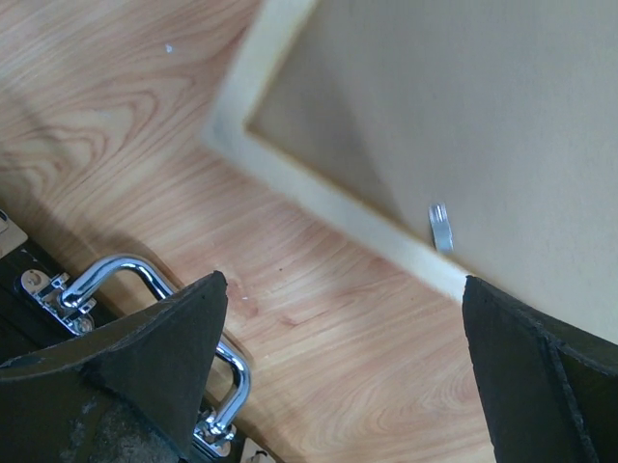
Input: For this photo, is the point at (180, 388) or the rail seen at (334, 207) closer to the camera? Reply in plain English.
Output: The point at (180, 388) is closer to the camera.
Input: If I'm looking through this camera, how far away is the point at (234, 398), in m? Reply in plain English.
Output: Its depth is about 0.223 m.
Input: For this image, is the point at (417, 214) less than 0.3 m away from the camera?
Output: yes
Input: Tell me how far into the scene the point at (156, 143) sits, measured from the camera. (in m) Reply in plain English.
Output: 0.188 m, roughly.
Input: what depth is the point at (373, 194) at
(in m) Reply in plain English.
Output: Roughly 0.192 m.
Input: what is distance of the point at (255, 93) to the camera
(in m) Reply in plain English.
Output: Around 0.176 m.
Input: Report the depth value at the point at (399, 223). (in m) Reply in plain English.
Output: It's roughly 0.197 m from the lens.
